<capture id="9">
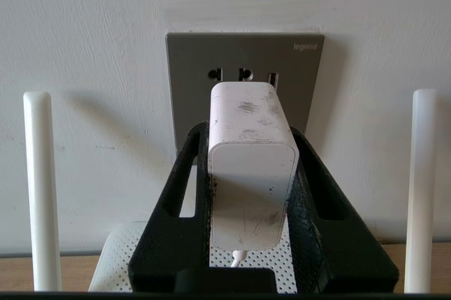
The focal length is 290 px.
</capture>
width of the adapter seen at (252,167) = 29 mm
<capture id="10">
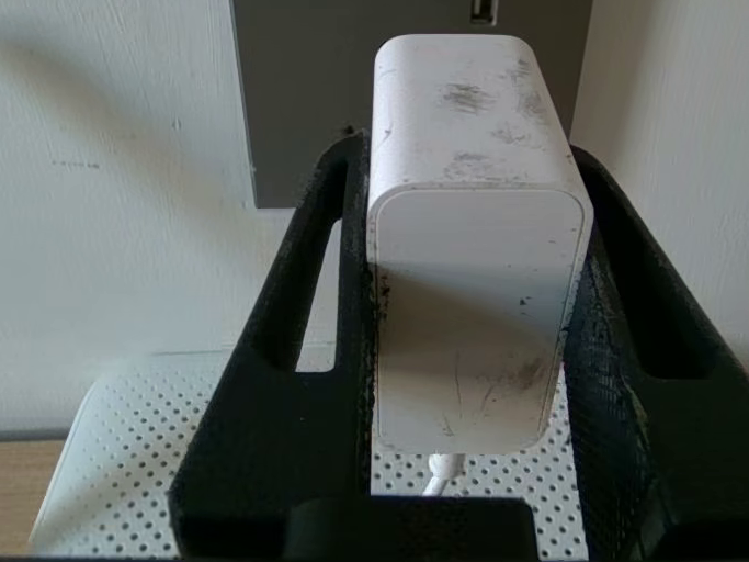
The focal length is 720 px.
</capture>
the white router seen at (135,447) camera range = 216 mm
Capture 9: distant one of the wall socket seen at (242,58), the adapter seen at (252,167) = the wall socket
